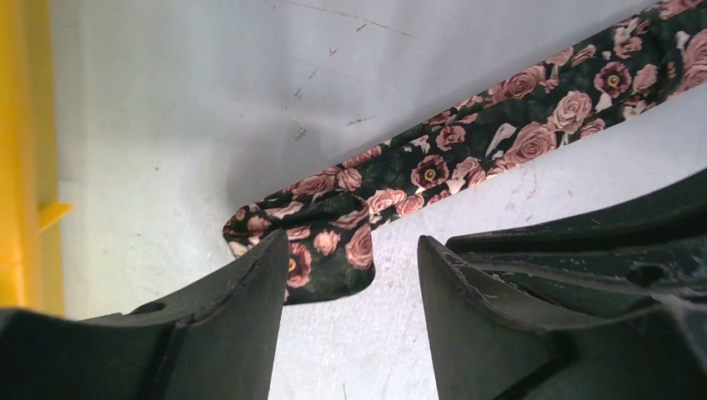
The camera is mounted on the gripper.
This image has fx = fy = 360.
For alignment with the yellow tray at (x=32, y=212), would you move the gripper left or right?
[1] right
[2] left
2
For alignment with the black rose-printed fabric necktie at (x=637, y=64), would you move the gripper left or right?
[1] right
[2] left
1
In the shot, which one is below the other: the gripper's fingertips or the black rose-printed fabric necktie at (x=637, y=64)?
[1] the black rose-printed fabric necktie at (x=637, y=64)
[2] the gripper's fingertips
2
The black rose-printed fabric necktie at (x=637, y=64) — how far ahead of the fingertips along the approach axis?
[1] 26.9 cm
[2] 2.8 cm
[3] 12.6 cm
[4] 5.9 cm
3
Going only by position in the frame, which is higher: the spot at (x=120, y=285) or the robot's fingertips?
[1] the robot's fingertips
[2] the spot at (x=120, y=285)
1
